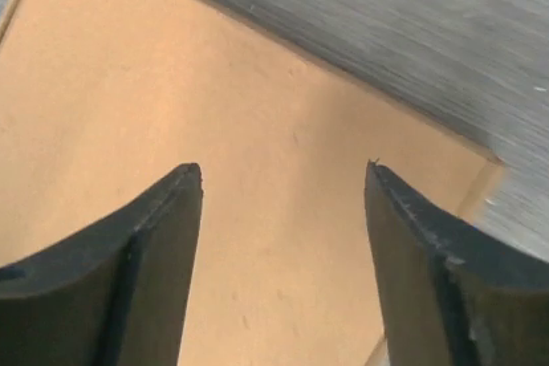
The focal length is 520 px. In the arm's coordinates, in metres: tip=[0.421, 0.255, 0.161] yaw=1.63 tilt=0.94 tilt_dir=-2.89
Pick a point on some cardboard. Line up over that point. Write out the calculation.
Cardboard: pixel (114, 77)
Spot straight below the gripper: (330, 157)
Gap right in the picture ≈ -0.110 m
Gap up in the picture ≈ 0.040 m
Picture right, in the arm's axes = (cos(yaw), sin(yaw)) = (cos(1.63), sin(1.63)) = (-0.059, 0.998)
Picture up, in the arm's axes = (-sin(yaw), cos(yaw)) = (-0.998, -0.059)
Move = gap right × picture right + gap up × picture up = -0.110 × (-0.059, 0.998) + 0.040 × (-0.998, -0.059) = (-0.033, -0.112) m
Target = tip + move = (0.421, 0.255) + (-0.033, -0.112) = (0.388, 0.143) m
Distance to move = √((-0.033)² + (-0.112)²) = 0.117 m
Lined up to begin with (within 0.02 m)? 0.117 ≥ 0.02, so no
